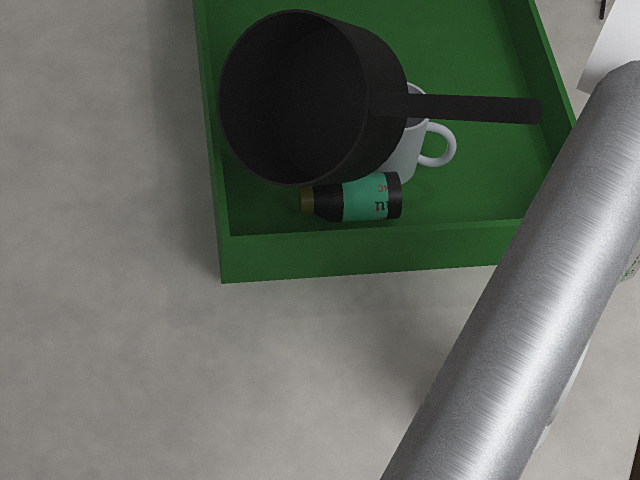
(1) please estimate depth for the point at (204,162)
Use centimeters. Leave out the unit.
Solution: 118
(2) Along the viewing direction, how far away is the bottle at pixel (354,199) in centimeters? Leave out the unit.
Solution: 111
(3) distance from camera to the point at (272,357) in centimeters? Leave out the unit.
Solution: 105
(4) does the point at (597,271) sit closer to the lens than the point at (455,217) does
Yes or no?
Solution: yes
